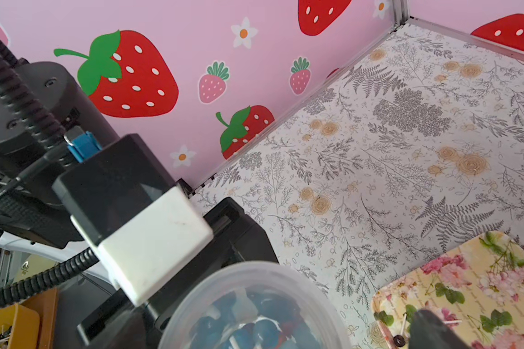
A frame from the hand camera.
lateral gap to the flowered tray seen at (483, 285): Right 28.2 cm
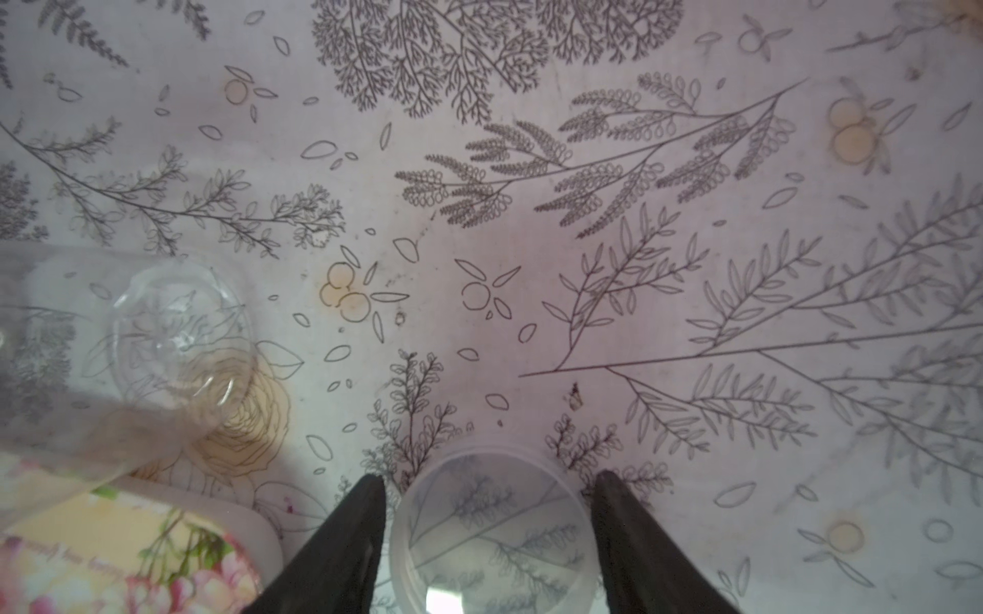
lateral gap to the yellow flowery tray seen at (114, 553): Left 12.0 cm
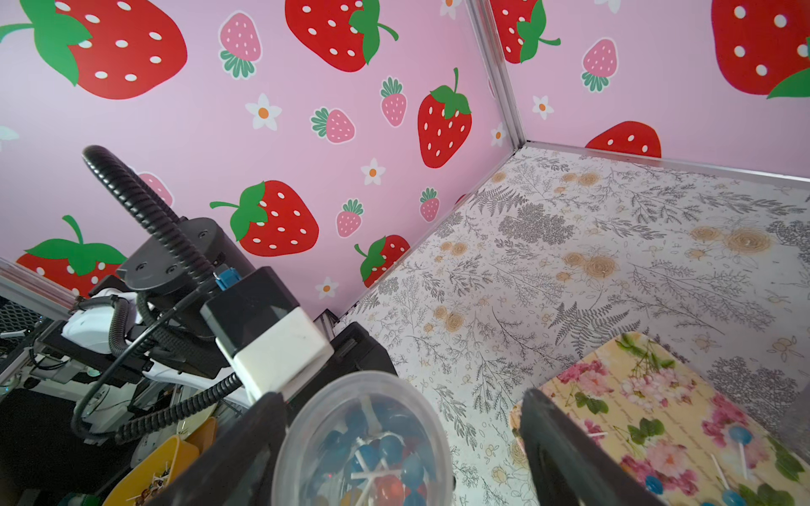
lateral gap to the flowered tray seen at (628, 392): Right 28.5 cm
